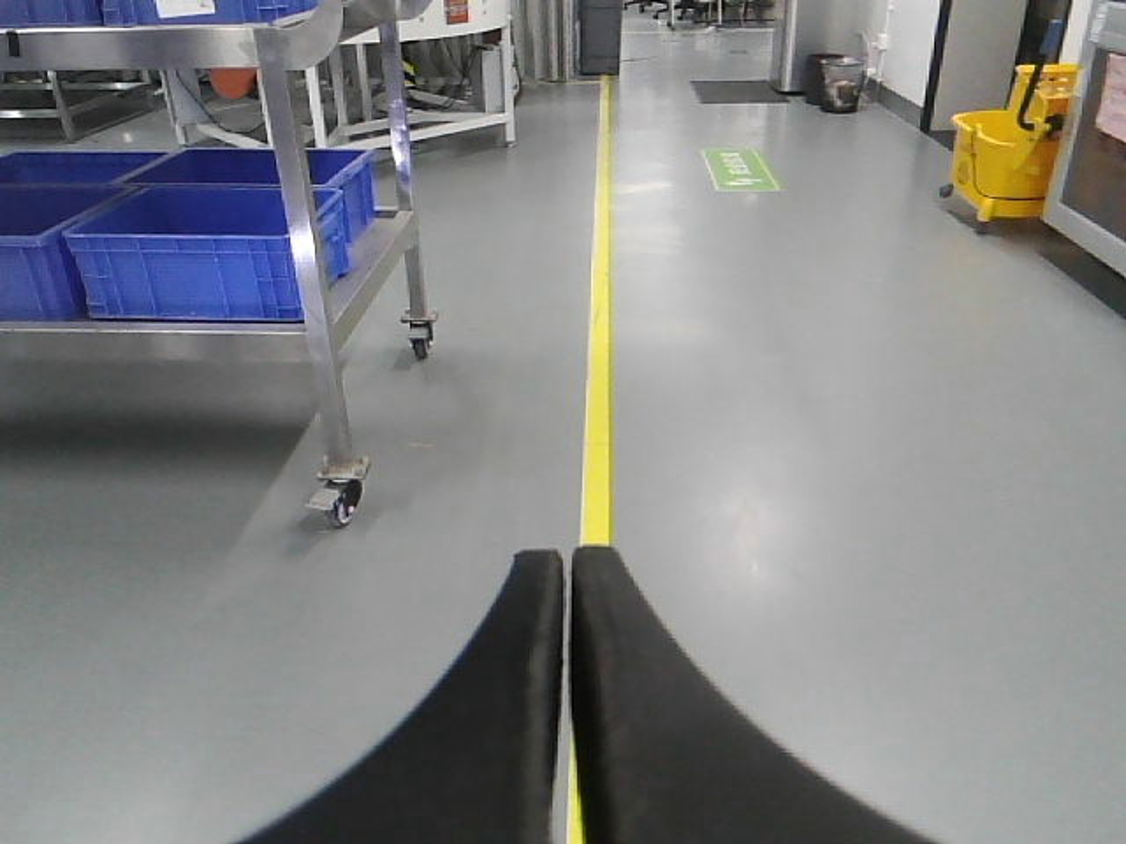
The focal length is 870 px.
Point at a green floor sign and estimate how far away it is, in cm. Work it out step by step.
Pixel: (739, 166)
Edges: (709, 170), (769, 170)
Size in the image = 769 - 709 = 60 px
Physical size ≈ 26.8 cm
Depth = focal length × physical size / size in the image = 870 × 26.8 / 60 = 388.6 cm
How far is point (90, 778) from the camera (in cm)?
119.0
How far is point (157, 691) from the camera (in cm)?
132.5
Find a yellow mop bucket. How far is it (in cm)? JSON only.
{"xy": [1010, 141], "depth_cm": 306.5}
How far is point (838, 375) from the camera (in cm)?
220.5
